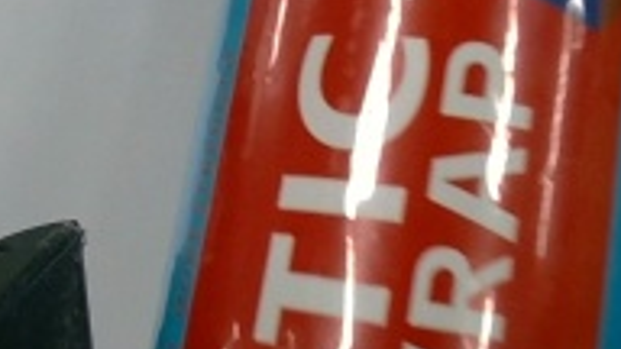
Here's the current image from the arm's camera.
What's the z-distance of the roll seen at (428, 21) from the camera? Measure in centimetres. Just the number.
8.2
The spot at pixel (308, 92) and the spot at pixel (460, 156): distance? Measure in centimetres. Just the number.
1.9
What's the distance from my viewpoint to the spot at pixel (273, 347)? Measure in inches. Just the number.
3.1
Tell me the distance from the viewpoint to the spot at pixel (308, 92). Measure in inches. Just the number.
3.3
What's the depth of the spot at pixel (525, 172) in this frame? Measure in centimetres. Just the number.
7.9
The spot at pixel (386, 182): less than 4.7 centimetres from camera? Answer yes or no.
no
